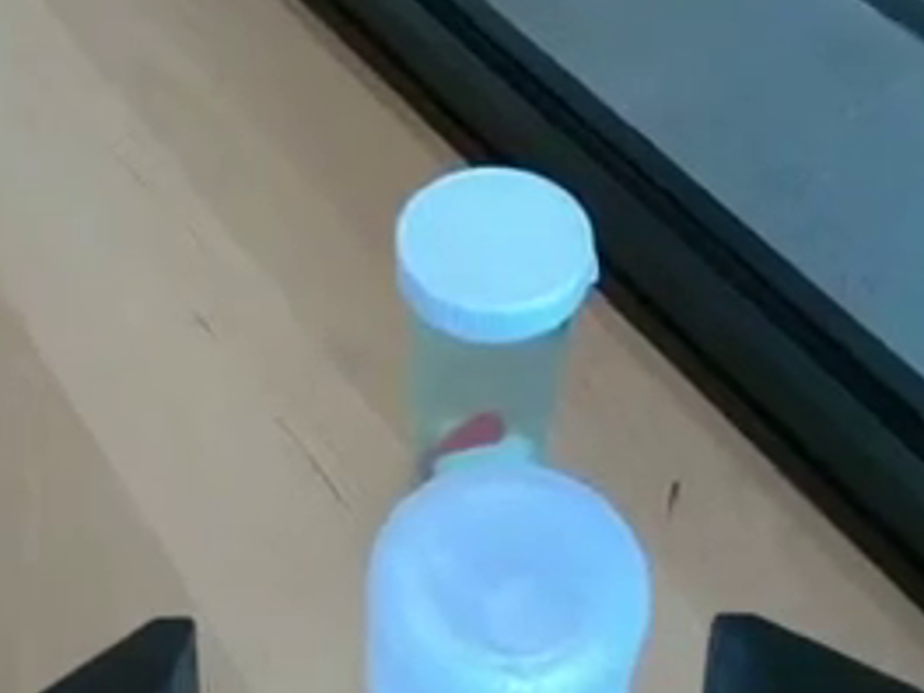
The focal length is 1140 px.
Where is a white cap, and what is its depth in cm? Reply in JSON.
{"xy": [495, 232], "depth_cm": 15.4}
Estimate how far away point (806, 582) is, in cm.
18.8
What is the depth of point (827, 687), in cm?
9.0
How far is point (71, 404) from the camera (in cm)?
21.5
